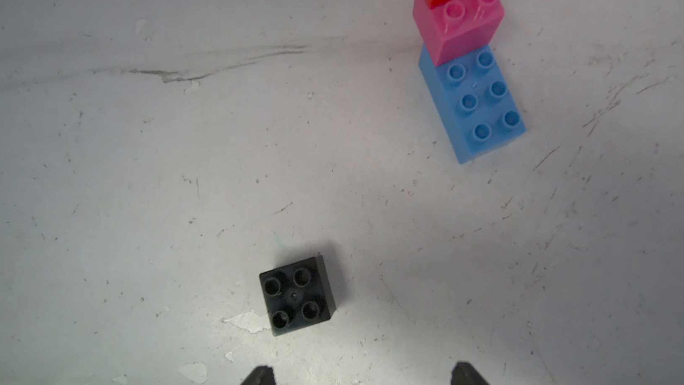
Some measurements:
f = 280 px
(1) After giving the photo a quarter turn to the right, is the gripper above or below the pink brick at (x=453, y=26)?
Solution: above
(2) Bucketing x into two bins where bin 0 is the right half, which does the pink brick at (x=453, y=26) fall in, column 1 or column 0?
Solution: column 0
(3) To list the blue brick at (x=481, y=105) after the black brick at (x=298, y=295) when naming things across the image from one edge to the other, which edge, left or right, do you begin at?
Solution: left
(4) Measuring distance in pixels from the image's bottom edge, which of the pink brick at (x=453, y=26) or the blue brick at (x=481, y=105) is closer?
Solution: the blue brick
